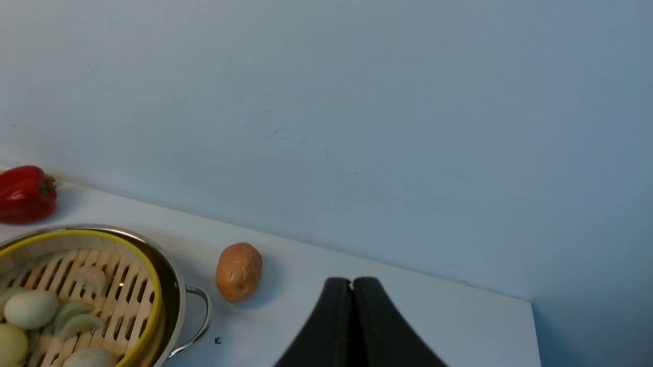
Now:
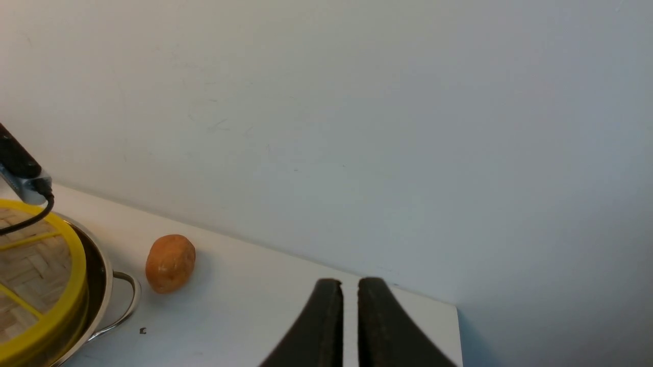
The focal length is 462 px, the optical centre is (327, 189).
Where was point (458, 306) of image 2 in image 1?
[532, 301]
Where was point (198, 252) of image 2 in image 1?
[264, 259]
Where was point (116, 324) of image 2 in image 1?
[193, 341]
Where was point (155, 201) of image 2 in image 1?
[219, 208]
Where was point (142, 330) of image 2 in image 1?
[216, 340]
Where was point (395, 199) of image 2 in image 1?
[461, 198]
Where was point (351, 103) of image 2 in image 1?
[410, 106]
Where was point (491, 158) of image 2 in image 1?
[567, 153]
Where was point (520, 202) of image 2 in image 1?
[600, 197]
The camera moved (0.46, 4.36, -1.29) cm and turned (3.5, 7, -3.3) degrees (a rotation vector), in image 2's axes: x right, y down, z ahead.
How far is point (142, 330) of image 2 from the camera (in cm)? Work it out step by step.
In image 1: (216, 340)
Lens distortion: small
Without the rotation = (216, 340) rotated by (-3.5, -7, 3.3) degrees = (141, 370)
Disparity in y = 370 - 330 = 40 px
Pixels from centre = 370 - 189 = 181 px
Depth = (focal length · move down - pixels from centre · move ahead) / disparity = (462 · 4.36 - 181 · (-1.29)) / 40 = (2014.32 - (-233.49)) / 40 = 2247.81 / 40 = 56.2 cm
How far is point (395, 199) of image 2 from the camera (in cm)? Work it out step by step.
In image 1: (461, 198)
Lens distortion: small
Without the rotation = (461, 198) rotated by (-3.5, -7, 3.3) degrees = (400, 232)
Disparity in y = 232 - 199 = 33 px
Pixels from centre = 232 - 189 = 43 px
Depth = (focal length · move down - pixels from centre · move ahead) / disparity = (462 · 4.36 - 43 · (-1.29)) / 33 = (2014.32 - (-55.47)) / 33 = 2069.79 / 33 = 62.7 cm
